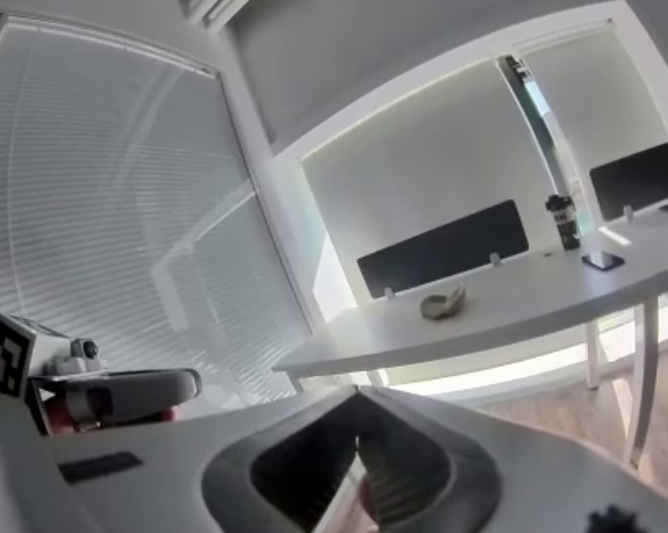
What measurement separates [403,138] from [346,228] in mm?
609

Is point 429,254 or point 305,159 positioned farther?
point 305,159

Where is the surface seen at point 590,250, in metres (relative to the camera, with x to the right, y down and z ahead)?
(0.853, -0.052, 0.571)

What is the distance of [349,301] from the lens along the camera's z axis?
152.1 centimetres

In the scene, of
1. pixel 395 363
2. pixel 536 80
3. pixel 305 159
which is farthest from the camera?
pixel 305 159

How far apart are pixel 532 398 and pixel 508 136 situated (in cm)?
136.7

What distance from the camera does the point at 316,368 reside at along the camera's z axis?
80.5 centimetres

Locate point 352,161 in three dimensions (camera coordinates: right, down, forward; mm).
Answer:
(102, -617, 1365)

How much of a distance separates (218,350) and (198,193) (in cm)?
64.8

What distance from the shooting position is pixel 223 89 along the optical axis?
122.2cm

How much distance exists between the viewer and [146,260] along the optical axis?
29.83 inches

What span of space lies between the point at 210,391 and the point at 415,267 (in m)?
0.997

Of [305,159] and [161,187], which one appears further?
[305,159]

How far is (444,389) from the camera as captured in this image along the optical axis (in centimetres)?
133.1

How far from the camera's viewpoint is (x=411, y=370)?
1417 millimetres

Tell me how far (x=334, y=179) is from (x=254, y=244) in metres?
0.639

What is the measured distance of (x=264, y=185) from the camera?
1292 mm

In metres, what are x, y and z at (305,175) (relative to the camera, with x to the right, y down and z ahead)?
(-0.191, -0.583, 1.534)

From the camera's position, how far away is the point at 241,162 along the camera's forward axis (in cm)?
120.5

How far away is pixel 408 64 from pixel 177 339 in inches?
60.39

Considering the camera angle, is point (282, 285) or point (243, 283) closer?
point (243, 283)

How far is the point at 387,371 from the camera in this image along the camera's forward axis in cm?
150.3

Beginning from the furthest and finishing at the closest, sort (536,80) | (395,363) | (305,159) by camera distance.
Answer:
(305,159) > (536,80) > (395,363)
